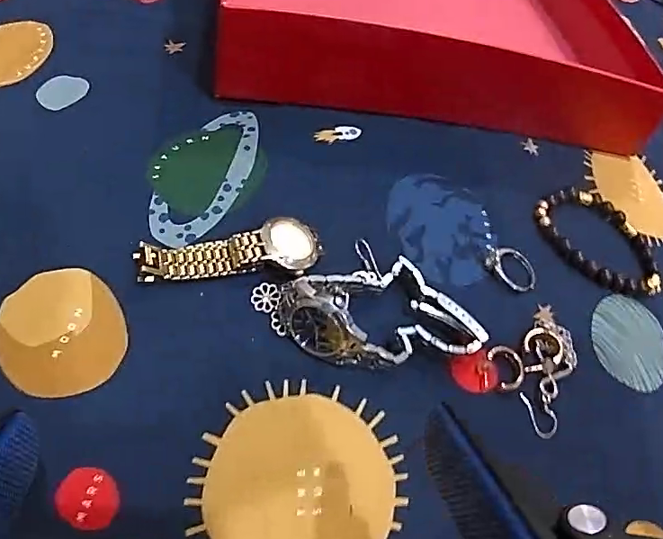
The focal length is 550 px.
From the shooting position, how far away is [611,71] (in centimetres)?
29.8

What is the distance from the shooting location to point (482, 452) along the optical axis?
98mm

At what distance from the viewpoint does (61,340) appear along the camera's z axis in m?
0.163

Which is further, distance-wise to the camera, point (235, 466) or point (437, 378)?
point (437, 378)

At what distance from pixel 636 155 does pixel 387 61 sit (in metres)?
0.178

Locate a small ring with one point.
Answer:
[512, 265]

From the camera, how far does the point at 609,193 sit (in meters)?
0.265

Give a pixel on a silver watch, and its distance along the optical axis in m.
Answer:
(337, 325), 0.179 m

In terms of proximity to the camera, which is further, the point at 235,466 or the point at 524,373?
the point at 524,373

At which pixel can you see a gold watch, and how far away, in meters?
[226,250], 0.194 meters

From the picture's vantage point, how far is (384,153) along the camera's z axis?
0.782 ft

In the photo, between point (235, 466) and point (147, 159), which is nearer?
point (235, 466)

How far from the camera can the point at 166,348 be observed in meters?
0.172

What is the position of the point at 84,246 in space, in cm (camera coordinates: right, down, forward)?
(-8.7, -0.8, 18.2)

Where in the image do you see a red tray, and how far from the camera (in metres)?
(416,78), 0.230 metres

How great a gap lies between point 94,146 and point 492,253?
17.0 cm

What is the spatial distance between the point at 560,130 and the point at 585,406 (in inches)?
5.54

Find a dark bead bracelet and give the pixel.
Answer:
[597, 237]

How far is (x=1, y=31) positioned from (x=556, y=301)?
300 millimetres

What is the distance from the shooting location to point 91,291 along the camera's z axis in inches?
6.87

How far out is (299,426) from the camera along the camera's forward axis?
170 millimetres

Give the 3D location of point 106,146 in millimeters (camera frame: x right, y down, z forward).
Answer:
(-90, -51, 207)
